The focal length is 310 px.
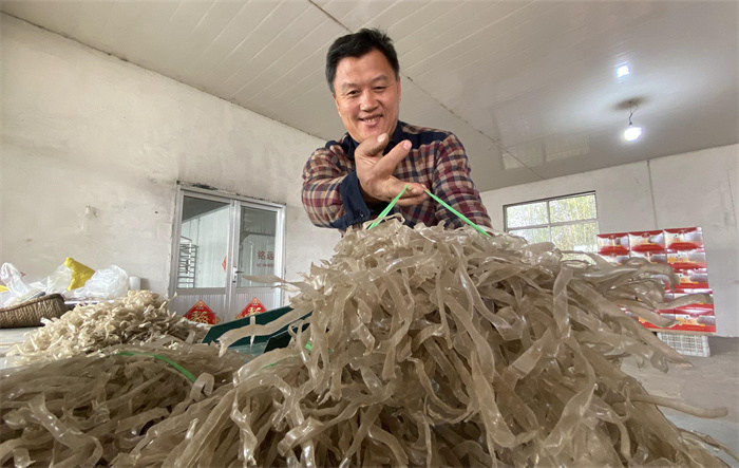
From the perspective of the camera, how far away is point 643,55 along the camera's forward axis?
2.83 meters

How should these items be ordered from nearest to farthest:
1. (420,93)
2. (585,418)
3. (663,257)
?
(585,418) → (420,93) → (663,257)

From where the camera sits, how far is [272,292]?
370cm

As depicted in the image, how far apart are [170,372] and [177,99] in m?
3.51

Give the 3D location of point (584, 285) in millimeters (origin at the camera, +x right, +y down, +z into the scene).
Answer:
(202, 49, 290)

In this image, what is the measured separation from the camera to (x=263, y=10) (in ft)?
7.65

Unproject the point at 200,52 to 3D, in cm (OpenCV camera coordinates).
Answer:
(-152, -163, 277)

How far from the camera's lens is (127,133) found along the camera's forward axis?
2758mm

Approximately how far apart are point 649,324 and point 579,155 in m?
5.93

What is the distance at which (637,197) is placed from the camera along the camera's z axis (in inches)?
213

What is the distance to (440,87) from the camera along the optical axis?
10.9 feet

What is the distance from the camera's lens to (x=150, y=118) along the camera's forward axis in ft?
9.53

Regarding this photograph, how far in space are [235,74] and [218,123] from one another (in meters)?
0.57

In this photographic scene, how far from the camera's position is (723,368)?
2943mm

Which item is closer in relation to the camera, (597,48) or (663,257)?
(597,48)

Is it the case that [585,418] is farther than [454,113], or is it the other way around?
[454,113]

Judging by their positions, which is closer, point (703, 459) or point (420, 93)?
point (703, 459)

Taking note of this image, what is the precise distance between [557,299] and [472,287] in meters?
0.07

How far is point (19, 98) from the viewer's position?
2.27 metres

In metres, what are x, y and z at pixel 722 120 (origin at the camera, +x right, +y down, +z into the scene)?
(4.62, -1.48, 4.04)

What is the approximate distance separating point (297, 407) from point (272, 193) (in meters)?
3.76

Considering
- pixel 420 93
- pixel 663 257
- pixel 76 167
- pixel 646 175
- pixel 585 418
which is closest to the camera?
pixel 585 418

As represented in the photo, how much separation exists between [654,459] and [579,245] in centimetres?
699
